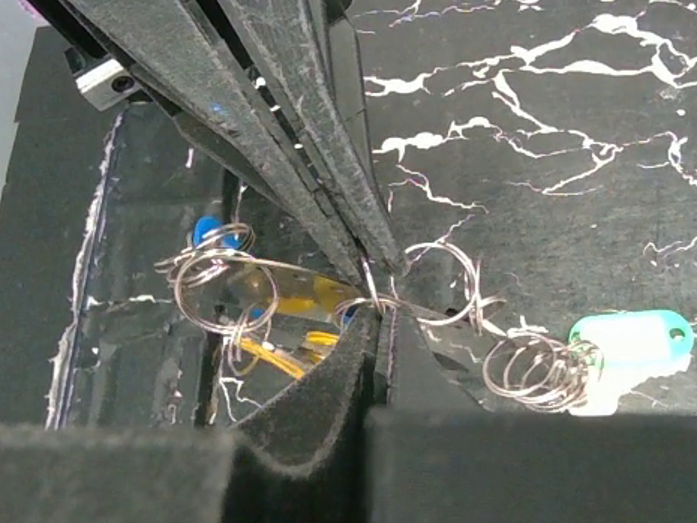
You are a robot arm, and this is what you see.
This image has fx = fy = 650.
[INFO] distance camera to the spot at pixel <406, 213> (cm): 29.4
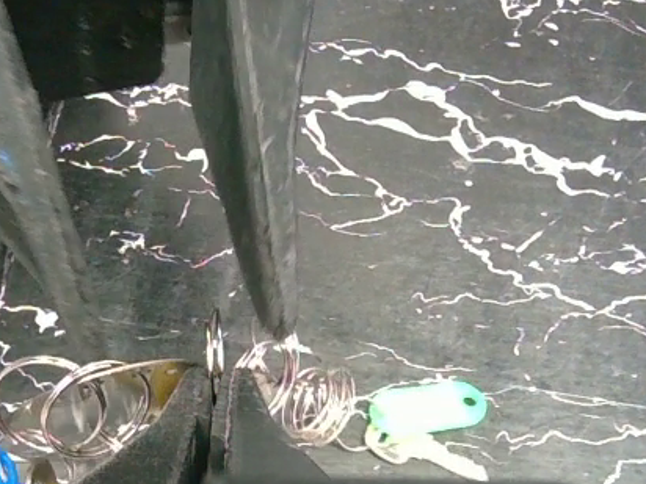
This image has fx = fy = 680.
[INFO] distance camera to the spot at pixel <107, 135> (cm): 33.4
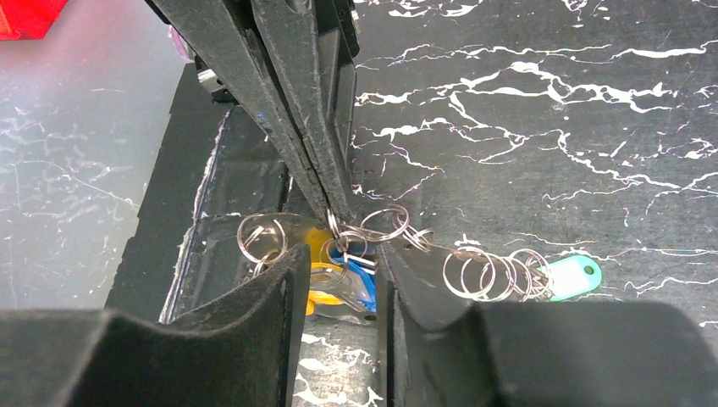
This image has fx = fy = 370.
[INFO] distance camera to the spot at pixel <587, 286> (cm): 22.0
